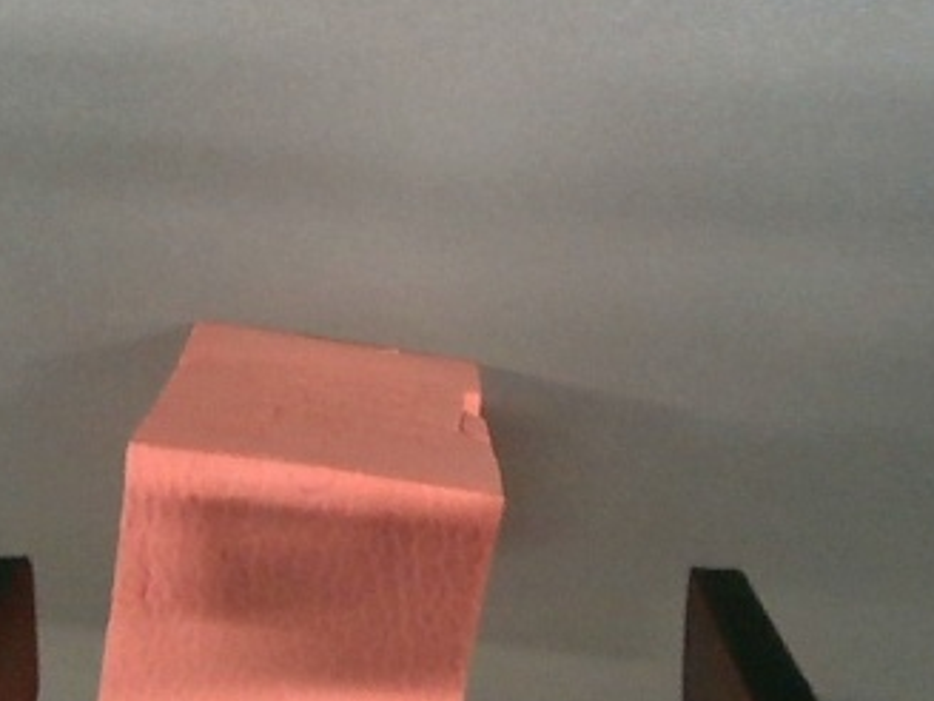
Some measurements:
Operator: How far must the fingertips go to be at the small matte orange foam cube at pixel (311, 483)? No need to be exact.
Robot: about 2 cm
